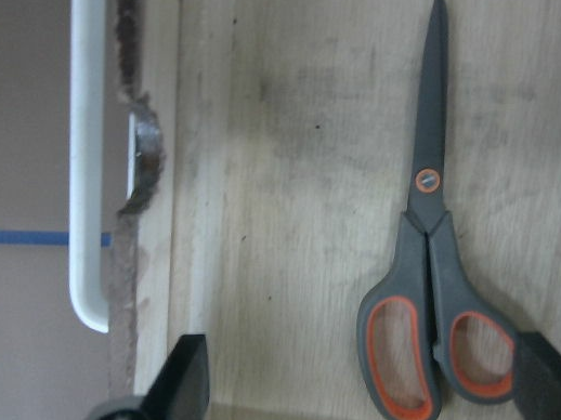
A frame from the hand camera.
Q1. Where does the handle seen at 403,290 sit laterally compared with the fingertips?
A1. Right 2.5 centimetres

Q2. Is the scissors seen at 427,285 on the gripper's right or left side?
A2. Right

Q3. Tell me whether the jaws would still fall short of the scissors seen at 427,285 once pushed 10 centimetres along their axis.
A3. No

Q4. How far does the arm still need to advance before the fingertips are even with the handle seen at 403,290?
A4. 6.2 centimetres

